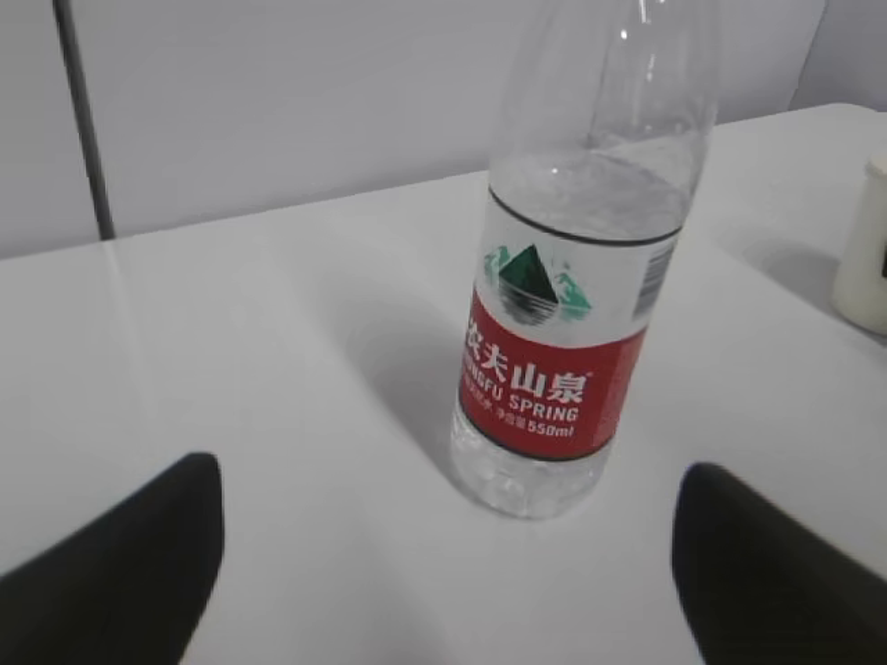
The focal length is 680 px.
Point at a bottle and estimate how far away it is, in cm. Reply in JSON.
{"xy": [602, 144], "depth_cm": 18.7}
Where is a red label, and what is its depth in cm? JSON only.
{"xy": [549, 402], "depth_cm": 22.3}
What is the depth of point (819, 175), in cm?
58.8
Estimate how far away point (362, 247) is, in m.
0.423
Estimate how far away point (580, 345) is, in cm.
21.0
